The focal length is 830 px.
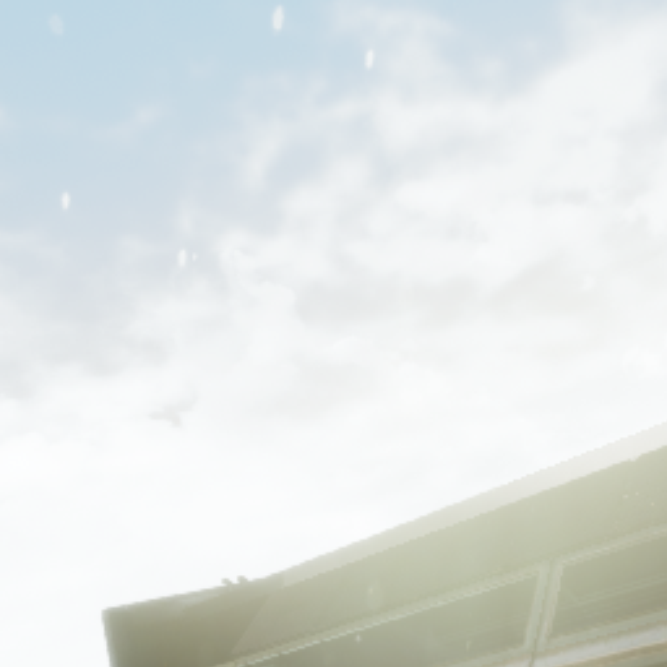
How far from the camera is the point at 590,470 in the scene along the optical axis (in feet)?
24.6

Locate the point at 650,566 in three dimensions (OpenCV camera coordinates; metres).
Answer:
(4.40, 3.30, 10.77)

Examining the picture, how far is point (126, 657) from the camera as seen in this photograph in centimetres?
1108

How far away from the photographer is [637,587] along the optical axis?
1112 centimetres

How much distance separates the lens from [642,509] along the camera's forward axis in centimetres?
621

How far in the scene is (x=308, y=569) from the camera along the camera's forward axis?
10128mm

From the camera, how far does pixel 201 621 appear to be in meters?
11.0

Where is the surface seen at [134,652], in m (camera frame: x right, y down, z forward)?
(-2.37, 4.10, 11.11)

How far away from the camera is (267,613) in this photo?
32.1 ft

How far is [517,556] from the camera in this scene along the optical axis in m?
6.96

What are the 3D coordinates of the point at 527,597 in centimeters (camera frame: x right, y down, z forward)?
(297, 408, 1210)

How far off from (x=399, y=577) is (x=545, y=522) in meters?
1.79

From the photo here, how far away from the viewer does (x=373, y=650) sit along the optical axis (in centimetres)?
1356
